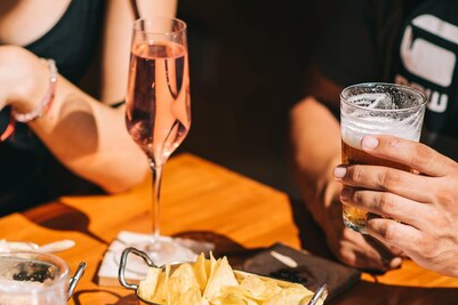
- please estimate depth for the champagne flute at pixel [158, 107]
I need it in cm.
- Roughly 118.4 centimetres
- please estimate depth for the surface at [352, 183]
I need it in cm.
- Roughly 111.9 centimetres
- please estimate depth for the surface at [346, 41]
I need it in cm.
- Roughly 150.5 centimetres
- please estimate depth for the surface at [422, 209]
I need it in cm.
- Roughly 111.4 centimetres
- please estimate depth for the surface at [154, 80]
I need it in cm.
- Roughly 117.3 centimetres
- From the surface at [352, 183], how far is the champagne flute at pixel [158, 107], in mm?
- Roughly 187 millimetres
